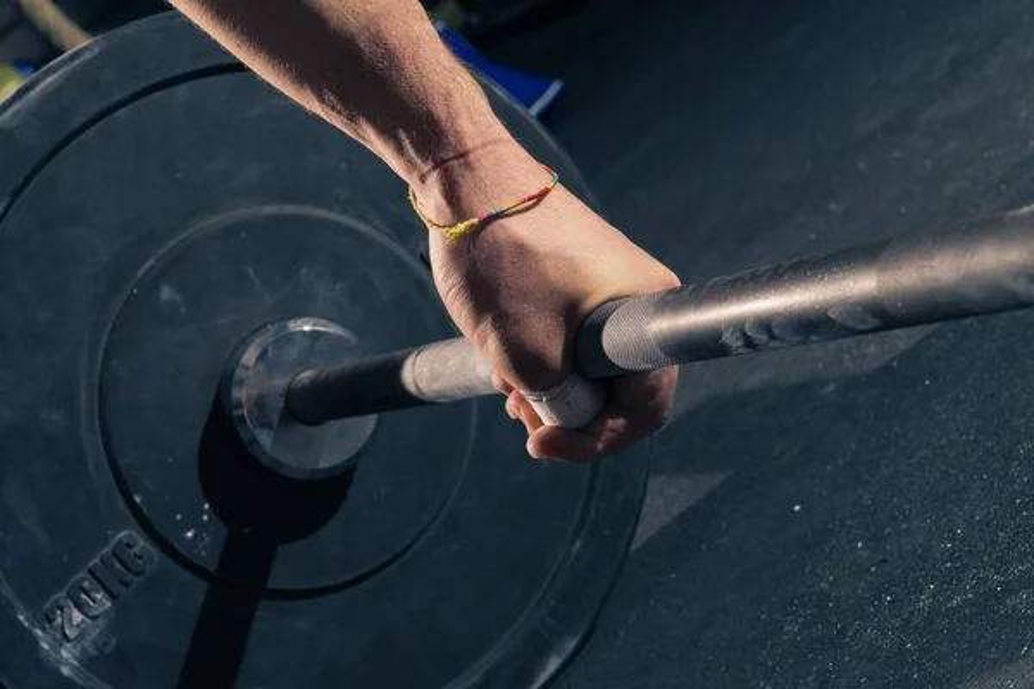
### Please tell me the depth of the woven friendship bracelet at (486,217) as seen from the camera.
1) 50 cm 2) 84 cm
2

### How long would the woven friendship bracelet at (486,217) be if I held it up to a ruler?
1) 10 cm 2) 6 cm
2

